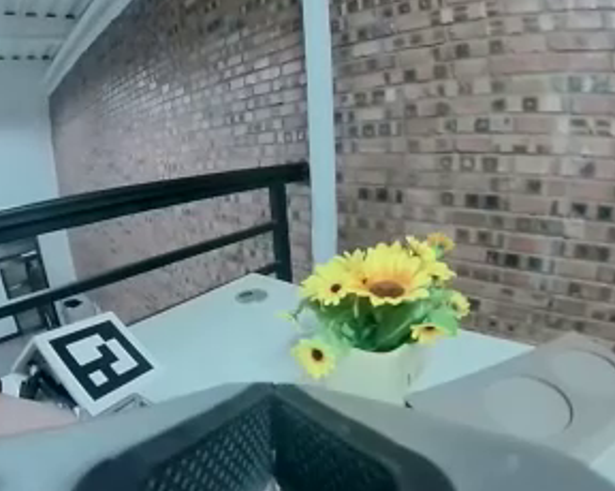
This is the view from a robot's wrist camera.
Of the point at 460,404 and the point at 406,229, which has the smaller depth? Answer: The point at 460,404, by the look of it.
Of the point at 464,84 and the point at 470,282, which has the smaller depth? Answer: The point at 464,84, by the look of it.
Of the point at 60,77 and the point at 13,182, which has the smaller depth? Answer: The point at 60,77, by the look of it.
What's the depth of the point at 30,120 in this frame? Roughly is fine. Answer: It's roughly 375 cm from the lens.
How far off is the point at 464,84 from the point at 30,120? Roughly is fine. Answer: The distance is about 574 cm.
How much distance lies between the point at 470,282 and the point at 460,404, point to point? Roughly is fine. Answer: Just about 93 cm.
